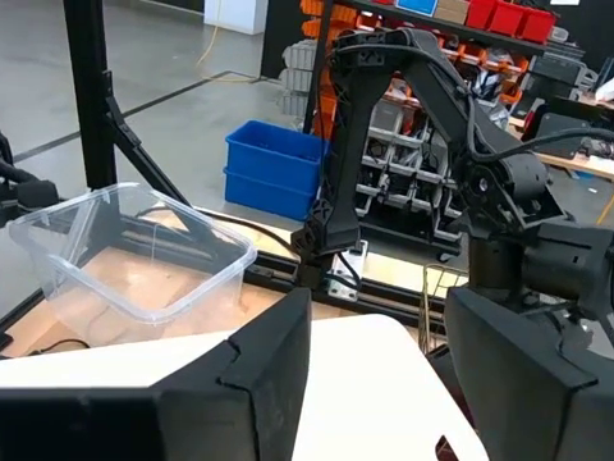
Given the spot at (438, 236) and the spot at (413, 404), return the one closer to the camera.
The spot at (413, 404)
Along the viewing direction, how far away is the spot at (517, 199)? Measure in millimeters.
355 millimeters
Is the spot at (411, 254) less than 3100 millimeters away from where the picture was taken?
Yes
